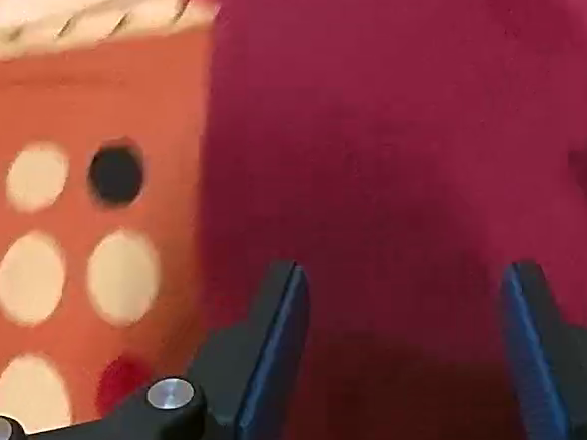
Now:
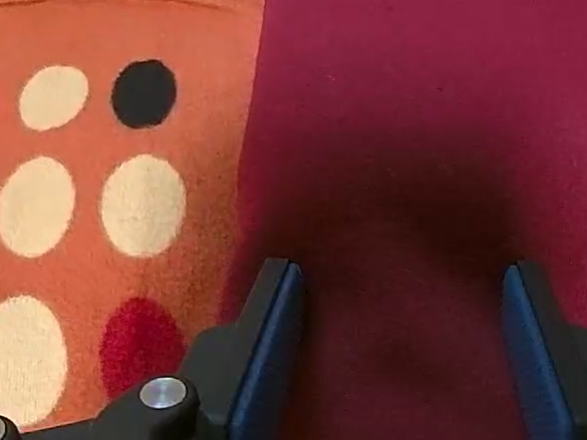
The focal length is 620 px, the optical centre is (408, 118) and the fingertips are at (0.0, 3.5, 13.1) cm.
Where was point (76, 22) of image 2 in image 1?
[51, 104]
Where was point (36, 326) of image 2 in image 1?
[42, 383]
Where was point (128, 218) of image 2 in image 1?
[112, 288]
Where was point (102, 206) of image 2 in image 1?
[90, 278]
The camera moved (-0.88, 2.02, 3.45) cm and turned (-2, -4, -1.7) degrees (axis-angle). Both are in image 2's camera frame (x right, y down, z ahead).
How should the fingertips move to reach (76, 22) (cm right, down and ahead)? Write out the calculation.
In image 1: (51, 104)
Lens distortion: too large to triangulate
Depth ≈ 23.7 cm
Right of the camera ≈ -14.3 cm
Down from the camera ≈ -4.1 cm
From the fingertips = (right, down, depth) − fingertips = (-14.3, -4.1, 23.7) − (0.0, 3.5, 13.1) = (-14.3, -7.6, 10.6) cm
Would the fingertips close on that exact spot? no
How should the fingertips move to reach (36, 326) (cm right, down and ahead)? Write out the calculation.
In image 1: (42, 383)
Lens distortion: too large to triangulate
Depth ≈ 14.1 cm
Right of the camera ≈ -10.2 cm
Down from the camera ≈ 5.7 cm
From the fingertips = (right, down, depth) − fingertips = (-10.2, 5.7, 14.1) − (0.0, 3.5, 13.1) = (-10.2, 2.2, 1.0) cm
Would the fingertips close on that exact spot? no
